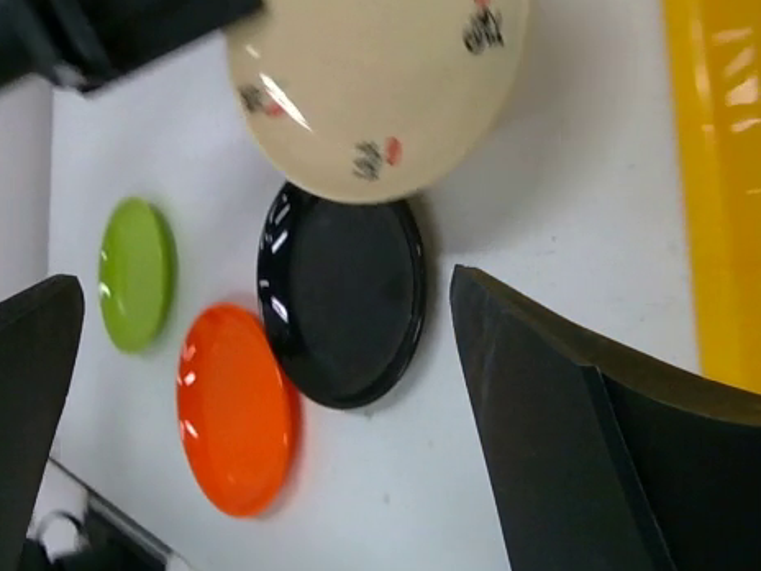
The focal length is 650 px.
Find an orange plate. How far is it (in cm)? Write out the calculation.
Location: (236, 401)
Endpoints: (237, 307), (237, 516)
Span in the image = 516 - 307 = 209 px
Real span ≈ 14.6 cm
Distance from the camera = focal length * real span / span in the image = 650 * 14.6 / 209 = 45.4 cm
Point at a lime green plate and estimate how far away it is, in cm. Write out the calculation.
Location: (138, 255)
Endpoints: (130, 352), (141, 201)
Span in the image = sqrt((141 - 130)^2 + (352 - 201)^2) = 151 px
Real span ≈ 14.5 cm
Distance from the camera = focal length * real span / span in the image = 650 * 14.5 / 151 = 62.4 cm
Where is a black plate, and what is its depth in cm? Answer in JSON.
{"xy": [341, 269], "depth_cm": 39.4}
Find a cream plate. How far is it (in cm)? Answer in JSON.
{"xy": [374, 69], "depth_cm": 28.9}
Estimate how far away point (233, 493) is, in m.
0.464
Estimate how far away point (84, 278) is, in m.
0.777
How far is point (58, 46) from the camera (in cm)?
28.5
